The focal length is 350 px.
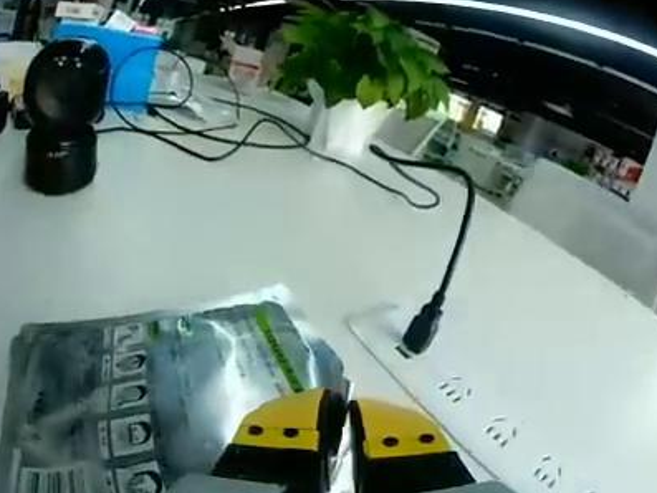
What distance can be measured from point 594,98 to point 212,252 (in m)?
5.651

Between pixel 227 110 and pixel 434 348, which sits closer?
pixel 434 348

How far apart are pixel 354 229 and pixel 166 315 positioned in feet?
0.794

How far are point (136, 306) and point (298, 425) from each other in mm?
147

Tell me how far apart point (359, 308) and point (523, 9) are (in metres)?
4.288

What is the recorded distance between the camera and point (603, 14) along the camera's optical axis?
2.009 meters

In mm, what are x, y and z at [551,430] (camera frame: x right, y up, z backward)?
(145, -127, -176)

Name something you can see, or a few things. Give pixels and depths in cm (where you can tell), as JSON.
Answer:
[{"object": "blue box", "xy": [113, 58]}, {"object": "white power strip", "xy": [520, 437], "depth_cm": 16.9}, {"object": "white table", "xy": [187, 232], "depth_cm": 27.3}, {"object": "potted plant", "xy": [359, 65], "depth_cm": 56.0}, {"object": "silver printed pouch", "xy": [129, 397], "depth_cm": 12.6}, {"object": "black scanner", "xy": [58, 118]}]

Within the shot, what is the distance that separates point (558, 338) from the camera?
0.287 m

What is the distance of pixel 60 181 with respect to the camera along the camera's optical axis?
244 mm

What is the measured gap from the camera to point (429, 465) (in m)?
0.067

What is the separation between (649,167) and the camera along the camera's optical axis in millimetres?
3050

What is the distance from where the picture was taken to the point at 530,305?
1.106 ft

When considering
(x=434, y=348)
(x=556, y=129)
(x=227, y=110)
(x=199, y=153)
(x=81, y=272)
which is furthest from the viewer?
(x=556, y=129)

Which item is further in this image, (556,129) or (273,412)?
(556,129)

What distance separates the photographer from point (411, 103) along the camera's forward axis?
606 millimetres

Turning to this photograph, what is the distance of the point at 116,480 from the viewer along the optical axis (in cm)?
9.4

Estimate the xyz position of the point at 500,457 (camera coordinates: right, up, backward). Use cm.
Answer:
(9.3, -12.1, -15.5)
